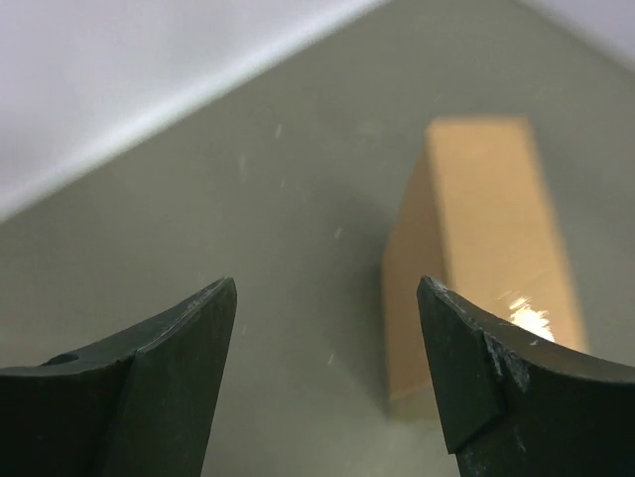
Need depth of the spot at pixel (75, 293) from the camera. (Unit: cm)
47.1 centimeters.
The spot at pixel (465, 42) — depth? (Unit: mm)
656 millimeters.
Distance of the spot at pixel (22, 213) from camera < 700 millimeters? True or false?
True.
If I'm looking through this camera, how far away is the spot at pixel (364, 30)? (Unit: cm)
66.7 centimeters.
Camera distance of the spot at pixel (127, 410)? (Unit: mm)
71 millimeters.
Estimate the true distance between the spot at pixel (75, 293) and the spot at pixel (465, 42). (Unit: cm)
70.4 centimeters.
